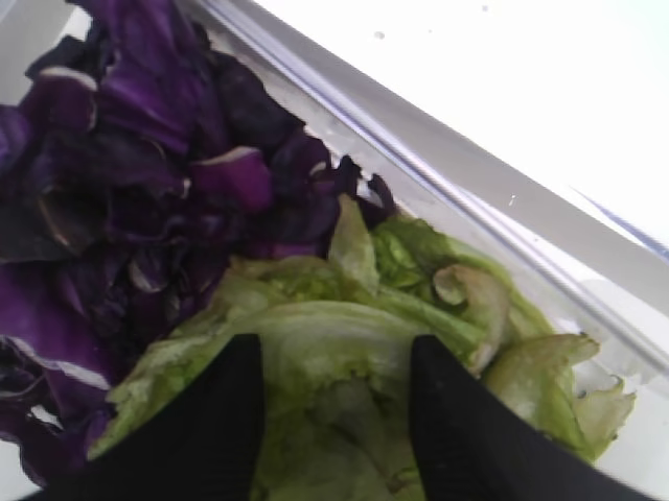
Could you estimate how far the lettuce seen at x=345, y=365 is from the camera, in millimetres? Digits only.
112
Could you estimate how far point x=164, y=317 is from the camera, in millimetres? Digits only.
143
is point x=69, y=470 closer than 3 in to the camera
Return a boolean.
false
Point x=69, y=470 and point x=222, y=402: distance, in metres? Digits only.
0.085
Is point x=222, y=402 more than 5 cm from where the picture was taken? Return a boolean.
true
